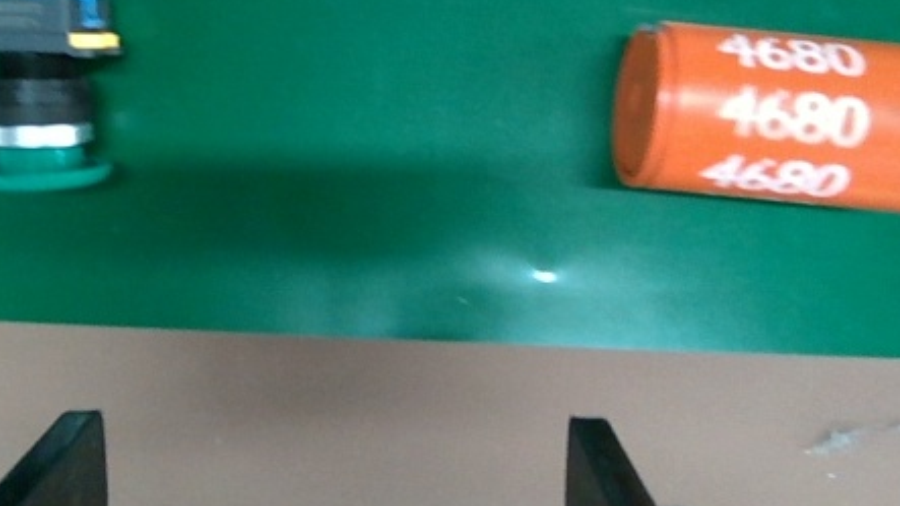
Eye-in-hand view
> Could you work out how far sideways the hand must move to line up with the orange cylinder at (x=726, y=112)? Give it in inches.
3.7 in to the right
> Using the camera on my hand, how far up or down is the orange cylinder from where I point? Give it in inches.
2.6 in up
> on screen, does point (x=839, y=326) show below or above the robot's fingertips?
above
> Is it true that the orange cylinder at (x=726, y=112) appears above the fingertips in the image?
yes
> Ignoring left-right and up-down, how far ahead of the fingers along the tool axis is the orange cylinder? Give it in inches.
1.5 in
